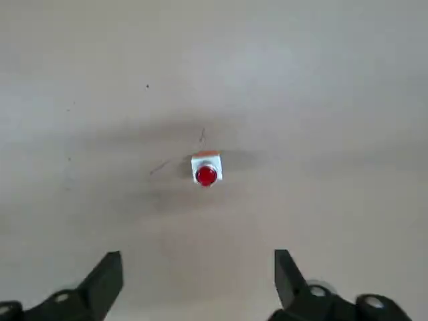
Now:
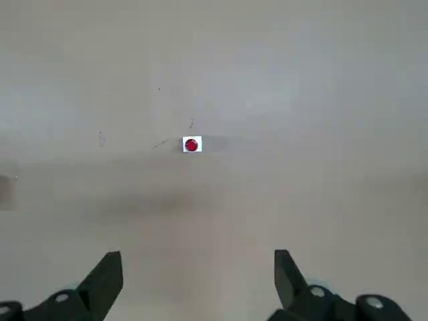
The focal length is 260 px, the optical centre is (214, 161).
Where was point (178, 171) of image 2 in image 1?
[190, 204]
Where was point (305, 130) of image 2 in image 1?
[374, 129]
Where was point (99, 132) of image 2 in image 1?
[69, 159]
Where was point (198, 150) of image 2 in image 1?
[217, 180]
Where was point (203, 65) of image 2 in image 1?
[212, 42]
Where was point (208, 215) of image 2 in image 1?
[237, 259]
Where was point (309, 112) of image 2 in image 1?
[381, 101]
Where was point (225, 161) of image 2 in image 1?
[256, 184]
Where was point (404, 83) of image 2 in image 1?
out of view
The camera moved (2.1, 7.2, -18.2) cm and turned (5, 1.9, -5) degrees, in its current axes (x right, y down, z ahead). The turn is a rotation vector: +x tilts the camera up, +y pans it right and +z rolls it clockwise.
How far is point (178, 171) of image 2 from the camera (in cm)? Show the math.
In image 1: (190, 204)
Lens distortion: small
With the camera's turn undone = (190, 204) rotated by (-5, -1.9, 5) degrees = (176, 225)
Shift in y = 225 − 171 = 54 px
Pixels from centre = 225 − 161 = 64 px
Depth = (focal length × move down − pixels from centre × move ahead) / shift = (260 × 7.2 − 64 × (-18.2)) / 54 = (1872 − (-1164.8)) / 54 = 3036.8 / 54 = 56.2 cm
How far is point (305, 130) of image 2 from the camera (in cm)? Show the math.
In image 1: (374, 129)
Lens distortion: small
With the camera's turn undone = (374, 129) rotated by (-5, -1.9, 5) degrees = (363, 166)
Shift in x = 363 − 305 = 58 px
Pixels from centre = 363 − 214 = 149 px
Depth = (focal length × move right − pixels from centre × move ahead) / shift = (260 × 2.1 − 149 × (-18.2)) / 58 = (546 − (-2711.8)) / 58 = 3257.8 / 58 = 56.2 cm
